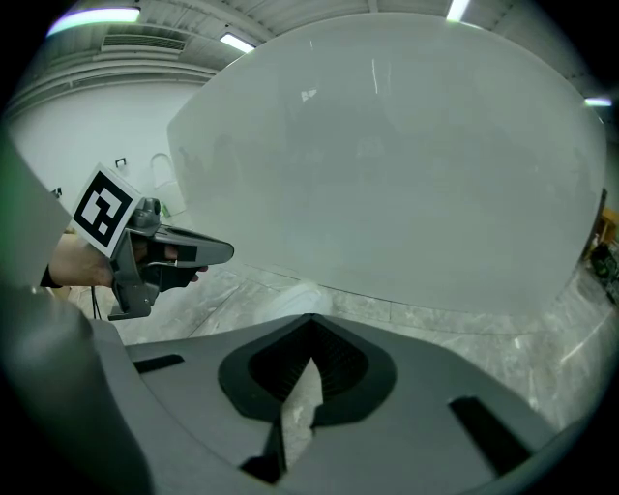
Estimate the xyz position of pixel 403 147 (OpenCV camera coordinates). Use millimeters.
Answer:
(138, -144, 170)

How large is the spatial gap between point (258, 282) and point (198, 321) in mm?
194

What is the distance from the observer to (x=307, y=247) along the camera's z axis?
33.7 cm

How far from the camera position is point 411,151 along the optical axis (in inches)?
6.60

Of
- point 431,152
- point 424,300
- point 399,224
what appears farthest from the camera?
point 424,300

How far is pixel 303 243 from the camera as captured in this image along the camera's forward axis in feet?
1.101

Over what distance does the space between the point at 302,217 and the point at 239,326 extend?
0.931 feet

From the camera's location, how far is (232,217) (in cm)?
39.5

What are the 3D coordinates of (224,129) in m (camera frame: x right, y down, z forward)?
(-0.201, -0.272, 0.260)

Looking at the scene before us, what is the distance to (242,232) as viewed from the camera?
0.411 meters

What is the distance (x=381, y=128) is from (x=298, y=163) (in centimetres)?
15.2

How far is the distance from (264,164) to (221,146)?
14.5 centimetres

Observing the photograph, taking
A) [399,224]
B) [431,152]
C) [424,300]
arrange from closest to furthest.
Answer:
[431,152]
[399,224]
[424,300]

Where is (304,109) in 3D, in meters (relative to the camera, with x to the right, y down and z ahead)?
(-0.010, -0.226, 0.193)

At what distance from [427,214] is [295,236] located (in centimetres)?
26.5

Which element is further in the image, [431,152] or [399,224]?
[399,224]

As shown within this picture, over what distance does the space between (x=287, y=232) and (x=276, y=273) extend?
15.9 centimetres

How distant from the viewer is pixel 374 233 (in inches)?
10.06

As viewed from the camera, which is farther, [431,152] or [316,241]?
[316,241]

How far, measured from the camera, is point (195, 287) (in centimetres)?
39.3

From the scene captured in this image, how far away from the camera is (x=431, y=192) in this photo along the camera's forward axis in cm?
18.2

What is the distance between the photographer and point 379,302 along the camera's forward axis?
12.42 inches

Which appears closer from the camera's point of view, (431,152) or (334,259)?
(431,152)
